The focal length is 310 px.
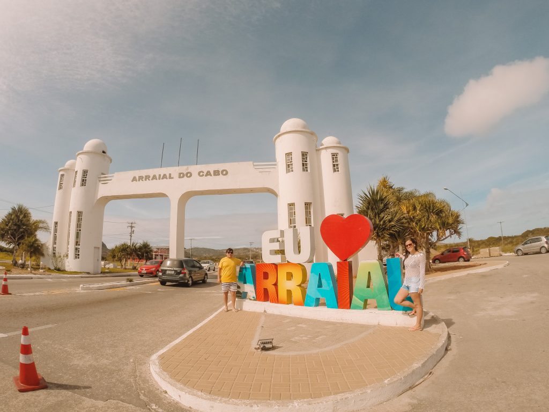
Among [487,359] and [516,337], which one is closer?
[487,359]

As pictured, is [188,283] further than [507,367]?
Yes

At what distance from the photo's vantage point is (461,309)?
8.41 meters

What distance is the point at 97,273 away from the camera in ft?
99.4

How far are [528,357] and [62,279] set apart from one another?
26665 millimetres

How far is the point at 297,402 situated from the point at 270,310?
5.63 m

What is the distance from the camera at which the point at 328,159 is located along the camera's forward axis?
2378 centimetres

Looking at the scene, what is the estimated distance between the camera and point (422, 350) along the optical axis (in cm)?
486

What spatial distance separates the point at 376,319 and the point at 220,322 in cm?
373

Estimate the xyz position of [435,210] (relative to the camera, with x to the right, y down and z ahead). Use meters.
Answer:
(10.64, 0.27, 20.25)

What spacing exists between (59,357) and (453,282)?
1437cm

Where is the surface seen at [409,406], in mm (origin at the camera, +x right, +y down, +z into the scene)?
(1494, 2225, 3398)

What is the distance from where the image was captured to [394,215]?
19219 mm

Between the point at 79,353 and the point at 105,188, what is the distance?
1071 inches

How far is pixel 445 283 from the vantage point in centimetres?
1365

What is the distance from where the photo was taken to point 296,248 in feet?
30.1

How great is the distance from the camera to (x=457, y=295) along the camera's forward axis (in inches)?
415

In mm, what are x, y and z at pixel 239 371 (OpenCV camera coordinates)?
(-479, 2292, 4250)

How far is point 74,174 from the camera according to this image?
101 ft

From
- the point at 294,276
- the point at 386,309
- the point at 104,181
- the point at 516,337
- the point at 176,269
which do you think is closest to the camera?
the point at 516,337

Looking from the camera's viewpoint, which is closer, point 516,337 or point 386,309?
point 516,337

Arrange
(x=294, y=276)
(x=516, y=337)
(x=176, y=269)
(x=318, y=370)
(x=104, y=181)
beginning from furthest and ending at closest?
(x=104, y=181) → (x=176, y=269) → (x=294, y=276) → (x=516, y=337) → (x=318, y=370)

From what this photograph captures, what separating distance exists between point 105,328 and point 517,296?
11.3 metres
